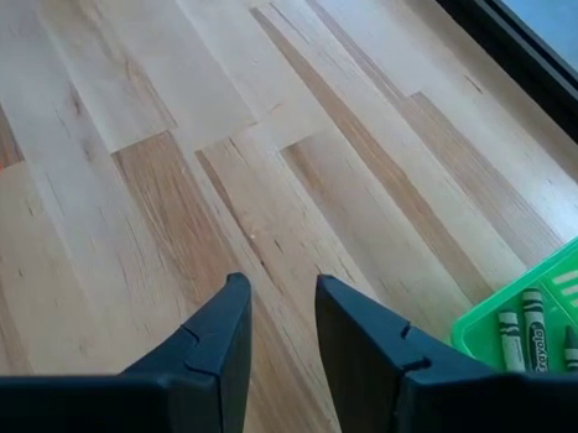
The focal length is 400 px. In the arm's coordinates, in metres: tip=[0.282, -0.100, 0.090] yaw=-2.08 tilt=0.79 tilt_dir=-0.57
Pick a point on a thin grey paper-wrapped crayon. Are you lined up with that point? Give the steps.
Thin grey paper-wrapped crayon: pixel (509, 319)
Going straight down, the gripper lands at: (259, 344)
Error right in the picture ~ 0.132 m
Error up in the picture ~ 0.013 m
Picture right, in the arm's axes = (cos(yaw), sin(yaw)) = (cos(-2.08), sin(-2.08)) = (-0.487, -0.873)
Picture up, in the arm's axes = (-sin(yaw), cos(yaw)) = (0.873, -0.487)
Move = error right * picture right + error up * picture up = 0.132 * (-0.487, -0.873) + 0.013 * (0.873, -0.487) = (-0.053, -0.122) m
Goal = tip + move = (0.282, -0.100) + (-0.053, -0.122) = (0.229, -0.222) m
Length of the move = sqrt((-0.053)**2 + (-0.122)**2) = 0.133 m
Lined up (within 0.02 m)? 0.133 >= 0.02, so no
